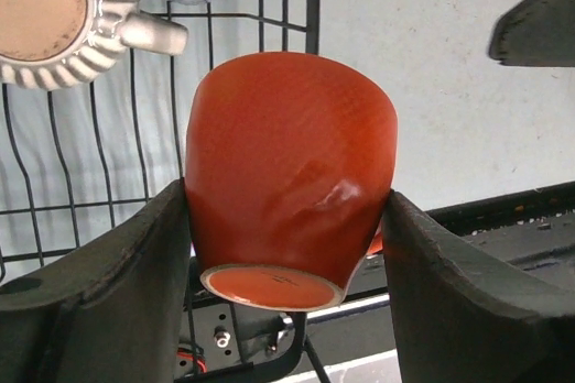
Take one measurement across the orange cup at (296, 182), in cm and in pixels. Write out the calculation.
True size ≈ 5.5 cm
Edges: (185, 163), (386, 199)
Apparent size = √((386 - 185)² + (199 - 163)²) = 204 px
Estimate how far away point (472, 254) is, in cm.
9.2
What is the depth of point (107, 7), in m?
0.239
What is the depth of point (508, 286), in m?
0.073
